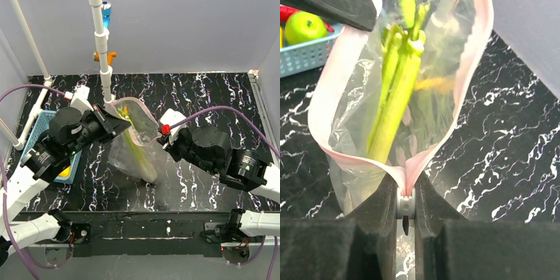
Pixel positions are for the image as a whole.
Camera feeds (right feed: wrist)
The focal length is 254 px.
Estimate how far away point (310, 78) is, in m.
0.504
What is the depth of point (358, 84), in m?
0.158
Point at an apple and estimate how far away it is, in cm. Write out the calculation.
Pixel: (305, 26)
Opposite edges: (284, 31), (322, 21)
Size in pixels = √((322 - 284)² + (31 - 21)²) = 39 px
Actual size ≈ 7.3 cm
Depth = focal length · actual size / size in pixels = 254 · 7.3 / 39 = 47.5 cm
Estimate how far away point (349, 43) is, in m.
0.148
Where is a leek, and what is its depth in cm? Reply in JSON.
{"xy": [396, 105], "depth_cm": 16.4}
